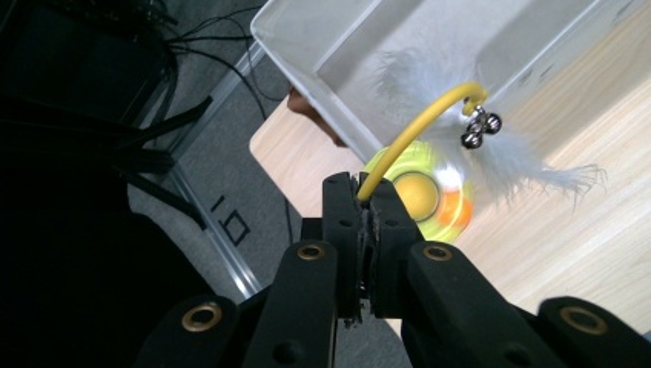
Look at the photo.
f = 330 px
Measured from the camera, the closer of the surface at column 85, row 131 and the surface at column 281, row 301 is the surface at column 281, row 301.
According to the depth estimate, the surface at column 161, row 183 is 1.61 meters from the camera.
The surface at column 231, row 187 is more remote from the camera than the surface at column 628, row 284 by 1.03 meters.
